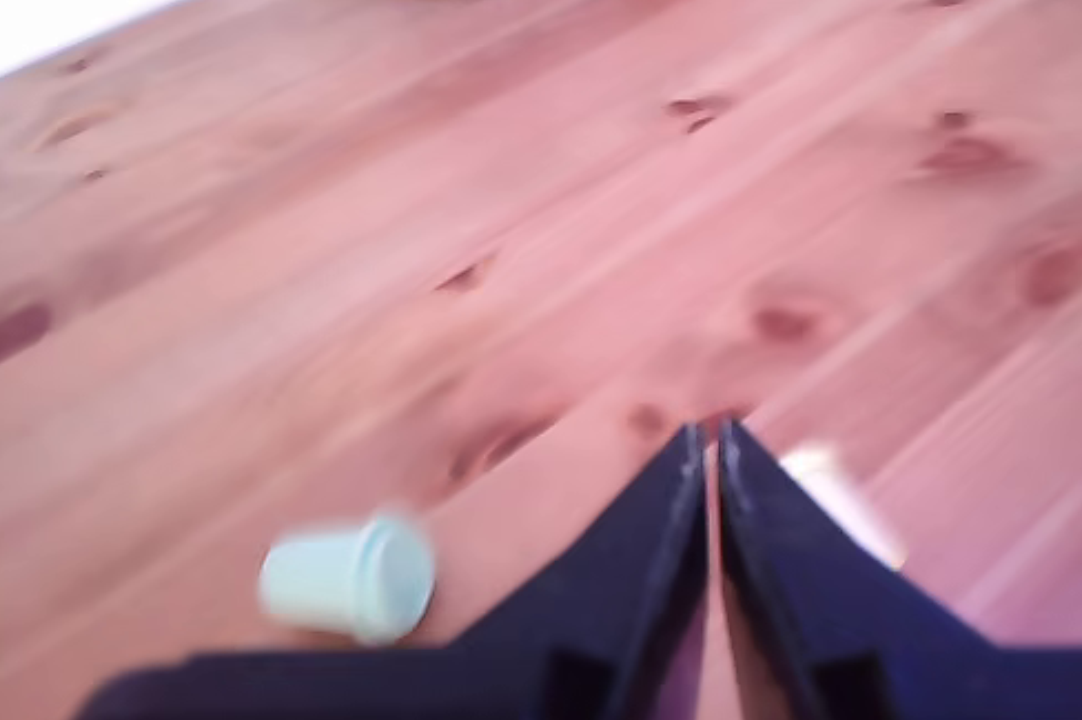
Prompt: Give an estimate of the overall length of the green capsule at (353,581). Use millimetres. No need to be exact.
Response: Roughly 52 millimeters

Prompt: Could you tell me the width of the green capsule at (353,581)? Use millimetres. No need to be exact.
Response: Roughly 31 millimeters

